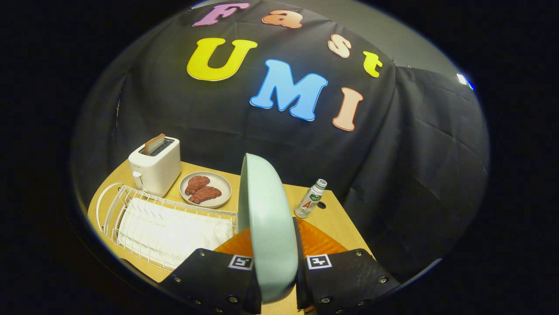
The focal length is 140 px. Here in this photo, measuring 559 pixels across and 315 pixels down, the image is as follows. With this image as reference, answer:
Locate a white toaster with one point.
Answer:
(155,168)

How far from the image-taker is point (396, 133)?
2.375 feet

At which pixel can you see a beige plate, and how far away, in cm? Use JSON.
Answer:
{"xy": [205, 189], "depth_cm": 46.9}

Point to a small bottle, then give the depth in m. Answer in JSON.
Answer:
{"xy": [310, 199], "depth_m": 0.474}

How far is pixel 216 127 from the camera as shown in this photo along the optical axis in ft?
2.09

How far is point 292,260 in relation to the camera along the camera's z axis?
2.55 inches

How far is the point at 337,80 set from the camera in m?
0.65

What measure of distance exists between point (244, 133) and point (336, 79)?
633 mm

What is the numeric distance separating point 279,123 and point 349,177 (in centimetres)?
68.5

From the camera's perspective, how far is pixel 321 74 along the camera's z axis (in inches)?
24.37

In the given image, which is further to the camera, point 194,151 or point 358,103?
point 358,103

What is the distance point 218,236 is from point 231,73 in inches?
29.82

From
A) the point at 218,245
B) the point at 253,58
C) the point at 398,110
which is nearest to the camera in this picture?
the point at 218,245

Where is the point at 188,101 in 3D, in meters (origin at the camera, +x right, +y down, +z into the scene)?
(-0.468, -0.349, 0.524)

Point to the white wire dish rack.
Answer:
(161,225)

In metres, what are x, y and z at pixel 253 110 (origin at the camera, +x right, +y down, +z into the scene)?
(-0.145, -0.298, 0.646)

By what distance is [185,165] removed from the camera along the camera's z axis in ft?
1.89

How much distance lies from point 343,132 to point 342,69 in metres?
0.47

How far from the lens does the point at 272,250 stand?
0.221ft

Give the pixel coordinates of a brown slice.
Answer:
[154,143]

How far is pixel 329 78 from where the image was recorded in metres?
0.64

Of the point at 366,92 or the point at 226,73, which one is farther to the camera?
the point at 366,92
